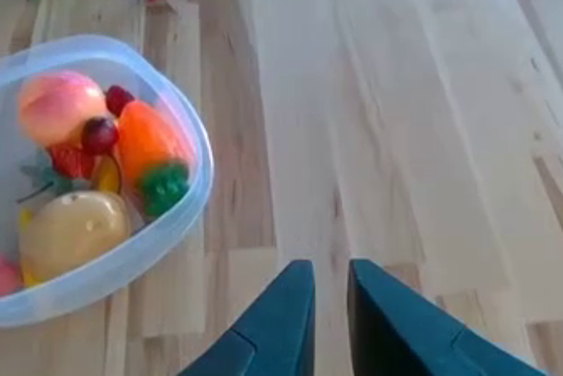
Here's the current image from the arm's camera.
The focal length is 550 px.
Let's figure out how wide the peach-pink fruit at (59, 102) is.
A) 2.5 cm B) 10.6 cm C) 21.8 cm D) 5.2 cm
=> D
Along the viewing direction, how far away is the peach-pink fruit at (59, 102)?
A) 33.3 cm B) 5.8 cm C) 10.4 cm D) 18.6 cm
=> A
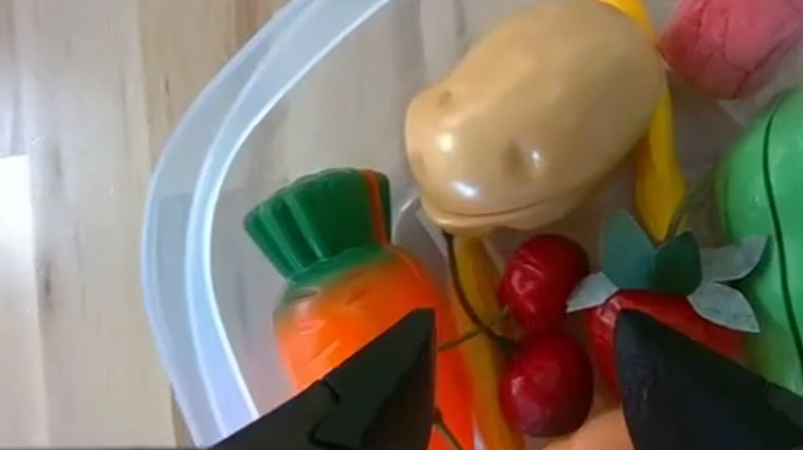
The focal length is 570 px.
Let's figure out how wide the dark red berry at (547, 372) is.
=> 2.0 cm
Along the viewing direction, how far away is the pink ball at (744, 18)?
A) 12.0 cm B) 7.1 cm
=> A
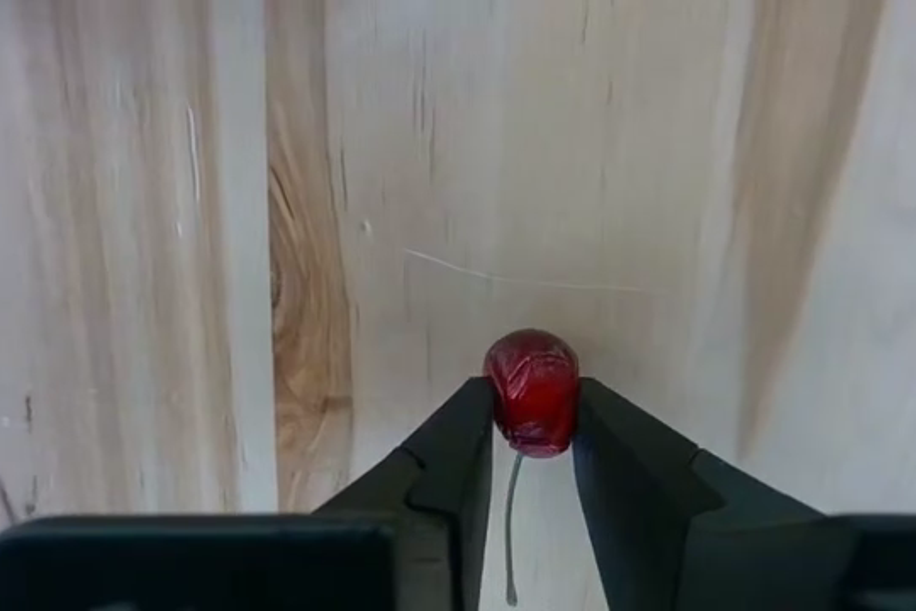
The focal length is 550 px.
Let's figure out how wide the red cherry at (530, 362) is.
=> 1.4 cm
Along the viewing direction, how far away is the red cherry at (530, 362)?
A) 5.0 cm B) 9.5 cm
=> B
